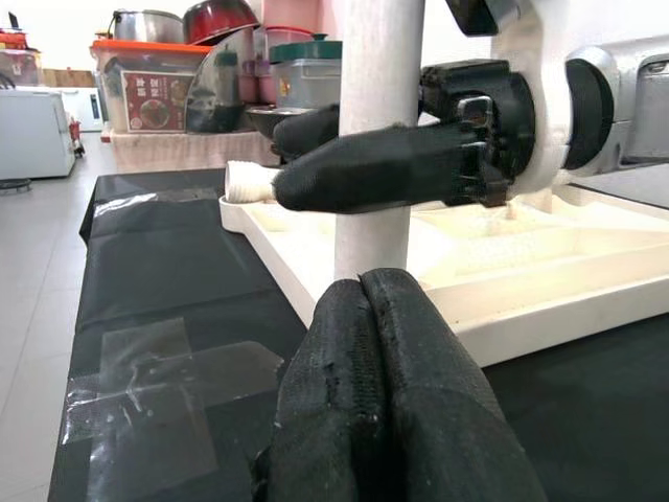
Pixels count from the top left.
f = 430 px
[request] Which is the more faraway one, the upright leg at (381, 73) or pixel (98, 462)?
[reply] Looks like pixel (98, 462).
